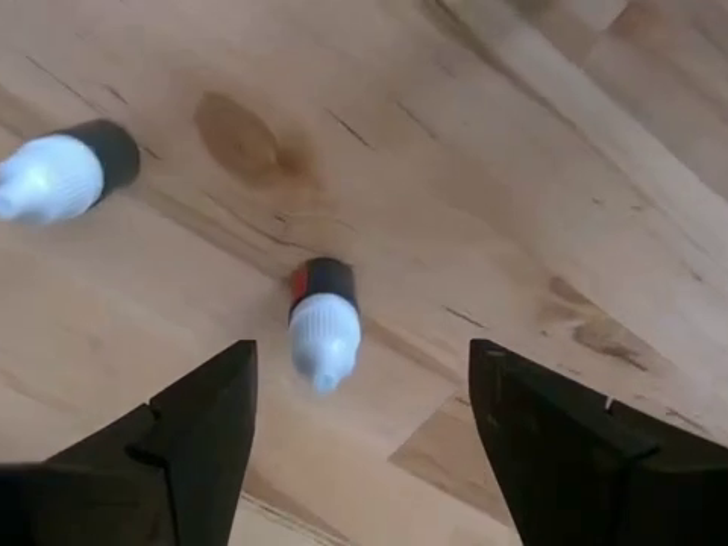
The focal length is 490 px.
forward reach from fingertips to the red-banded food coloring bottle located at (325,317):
0.4 inches.
